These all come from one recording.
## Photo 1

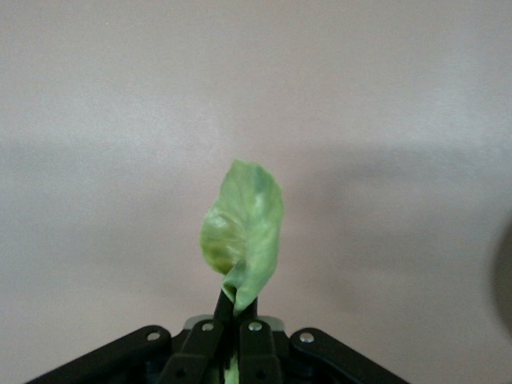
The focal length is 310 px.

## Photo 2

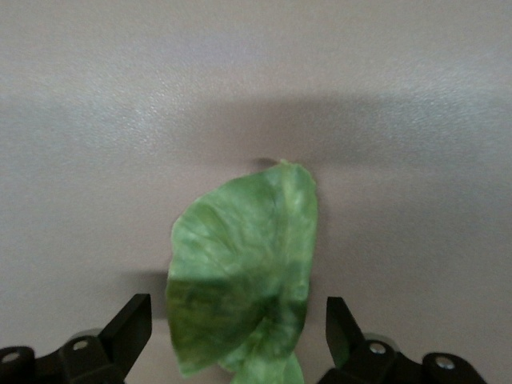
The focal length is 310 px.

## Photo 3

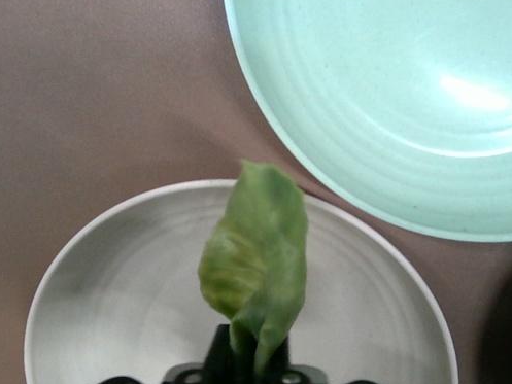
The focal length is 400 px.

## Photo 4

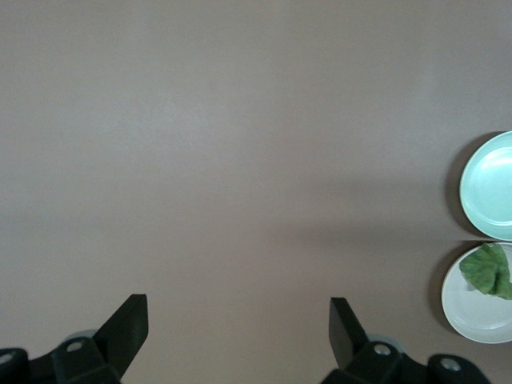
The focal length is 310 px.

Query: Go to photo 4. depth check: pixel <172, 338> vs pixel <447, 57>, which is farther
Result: pixel <172, 338>
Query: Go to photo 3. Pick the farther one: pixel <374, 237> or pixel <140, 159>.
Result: pixel <140, 159>
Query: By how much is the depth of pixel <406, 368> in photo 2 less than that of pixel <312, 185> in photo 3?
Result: 7.4cm
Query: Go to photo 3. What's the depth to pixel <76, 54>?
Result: 18.1cm
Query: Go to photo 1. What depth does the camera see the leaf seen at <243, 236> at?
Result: 14.5cm
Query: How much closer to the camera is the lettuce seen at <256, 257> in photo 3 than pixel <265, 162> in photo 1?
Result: 14.8cm
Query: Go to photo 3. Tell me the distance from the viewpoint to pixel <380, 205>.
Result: 14.8cm
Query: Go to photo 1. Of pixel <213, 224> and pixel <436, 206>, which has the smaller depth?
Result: pixel <213, 224>
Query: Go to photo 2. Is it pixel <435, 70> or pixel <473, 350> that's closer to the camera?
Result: pixel <435, 70>
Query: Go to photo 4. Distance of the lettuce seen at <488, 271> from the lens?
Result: 56.3cm
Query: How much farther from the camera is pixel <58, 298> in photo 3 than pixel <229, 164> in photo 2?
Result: 3.7cm
